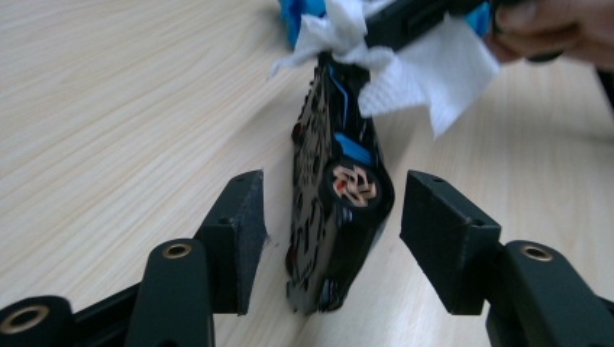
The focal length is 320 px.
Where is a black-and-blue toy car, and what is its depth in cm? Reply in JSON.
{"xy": [336, 210], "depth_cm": 8.3}
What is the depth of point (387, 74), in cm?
15.5
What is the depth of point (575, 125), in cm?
28.7
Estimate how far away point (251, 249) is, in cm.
8.6
